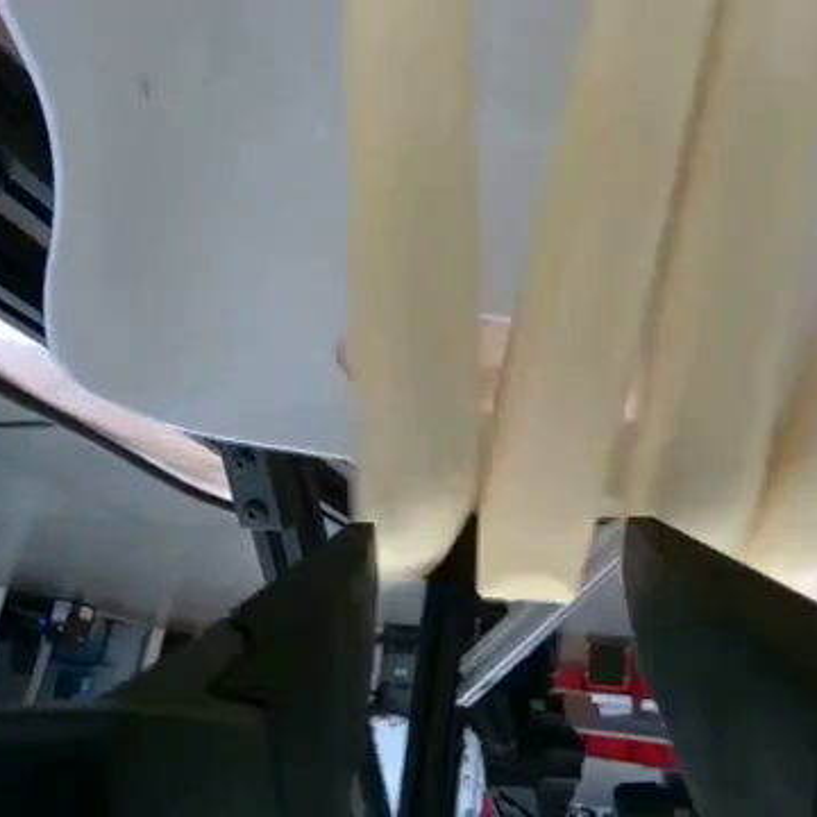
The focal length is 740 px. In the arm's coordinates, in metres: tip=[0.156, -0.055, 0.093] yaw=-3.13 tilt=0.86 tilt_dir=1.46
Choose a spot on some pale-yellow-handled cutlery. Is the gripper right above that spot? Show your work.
Pale-yellow-handled cutlery: pixel (647, 296)
Going straight down, the gripper lands at: (497, 506)
Offset right in the image ≈ 0.014 m
Offset up in the image ≈ 0.029 m
Image right, in the arm's axes = (cos(yaw), sin(yaw)) = (cos(-3.13), sin(-3.13)) = (-1.000, -0.012)
Image up, in the arm's axes = (-sin(yaw), cos(yaw)) = (0.012, -1.000)
Move = offset right * image right + offset up * image up = 0.014 * (-1.000, -0.012) + 0.029 * (0.012, -1.000) = (-0.014, -0.029) m
Goal = tip + move = (0.156, -0.055) + (-0.014, -0.029) = (0.142, -0.084) m
Distance to move = sqrt((-0.014)^2 + (-0.029)^2) = 0.032 m
Lined up (within 0.02 m)? 0.032 >= 0.02, so no
